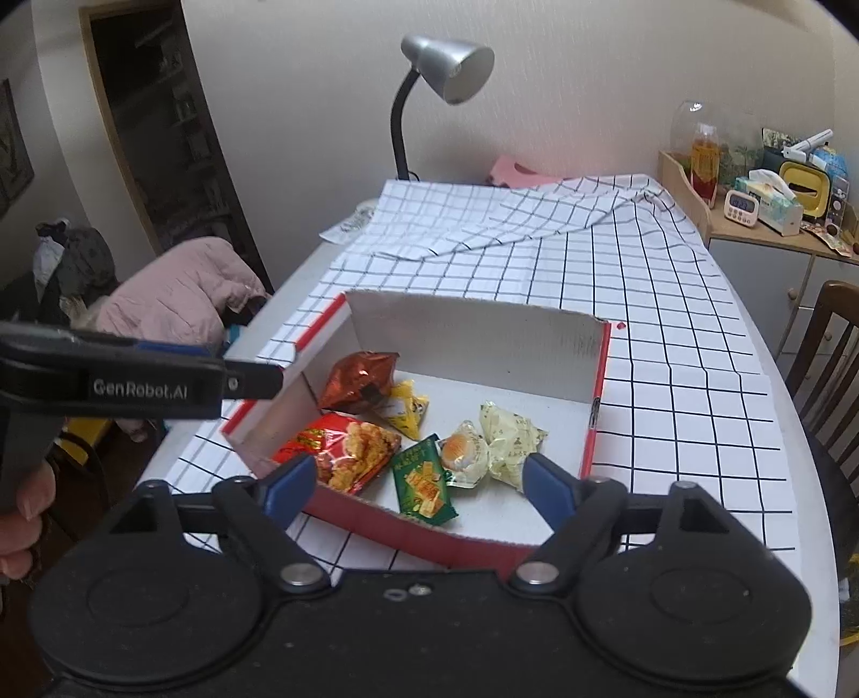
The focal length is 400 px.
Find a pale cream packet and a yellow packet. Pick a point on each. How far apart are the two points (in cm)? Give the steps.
Pale cream packet: at (511, 437), depth ≈ 31.9 cm
Yellow packet: at (408, 414), depth ≈ 39.1 cm
Gap across the image ≈ 8.7 cm
Depth gap = 39.1 - 31.9 = 7.2 cm
Distance = sqrt(gap across the image^2 + depth gap^2) = sqrt(8.7^2 + 7.2^2) = 11.3 cm
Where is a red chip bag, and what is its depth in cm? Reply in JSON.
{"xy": [344, 453], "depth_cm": 32.4}
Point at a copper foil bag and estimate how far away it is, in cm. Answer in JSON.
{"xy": [358, 379], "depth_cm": 36.5}
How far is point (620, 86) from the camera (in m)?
0.684
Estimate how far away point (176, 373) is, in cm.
11.2
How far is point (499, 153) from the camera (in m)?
0.896
